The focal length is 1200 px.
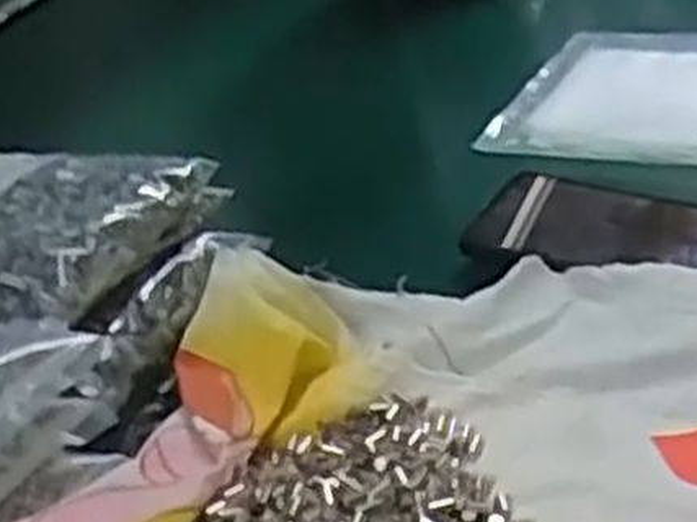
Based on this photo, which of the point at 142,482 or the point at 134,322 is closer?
the point at 142,482

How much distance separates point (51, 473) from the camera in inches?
19.92

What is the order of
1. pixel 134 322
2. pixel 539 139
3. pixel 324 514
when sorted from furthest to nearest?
pixel 539 139 → pixel 134 322 → pixel 324 514

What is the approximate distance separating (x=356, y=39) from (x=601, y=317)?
52.0 cm

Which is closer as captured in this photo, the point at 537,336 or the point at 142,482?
the point at 142,482

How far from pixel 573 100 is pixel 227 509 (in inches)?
17.04

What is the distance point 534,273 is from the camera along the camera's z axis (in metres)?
0.618

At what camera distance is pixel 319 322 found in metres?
0.594

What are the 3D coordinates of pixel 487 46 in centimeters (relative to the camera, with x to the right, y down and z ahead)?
(12.2, -18.4, 105.7)

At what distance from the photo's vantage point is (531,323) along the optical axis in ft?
1.943

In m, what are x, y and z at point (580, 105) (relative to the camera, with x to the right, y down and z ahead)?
(0.156, -0.105, 0.809)

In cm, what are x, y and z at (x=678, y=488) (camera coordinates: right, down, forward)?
(13.3, 9.2, 47.1)

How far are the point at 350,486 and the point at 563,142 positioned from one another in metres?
0.356

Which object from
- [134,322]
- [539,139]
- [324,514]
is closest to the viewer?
[324,514]

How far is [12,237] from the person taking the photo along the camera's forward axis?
1.827ft

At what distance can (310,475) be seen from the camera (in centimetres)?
50.7

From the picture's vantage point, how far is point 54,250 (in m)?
0.548

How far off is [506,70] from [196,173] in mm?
512

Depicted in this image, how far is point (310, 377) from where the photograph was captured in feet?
1.940

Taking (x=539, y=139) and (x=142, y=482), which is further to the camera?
(x=539, y=139)

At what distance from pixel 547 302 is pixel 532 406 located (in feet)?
0.283

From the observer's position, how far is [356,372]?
0.589 metres

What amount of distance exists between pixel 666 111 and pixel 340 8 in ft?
1.190
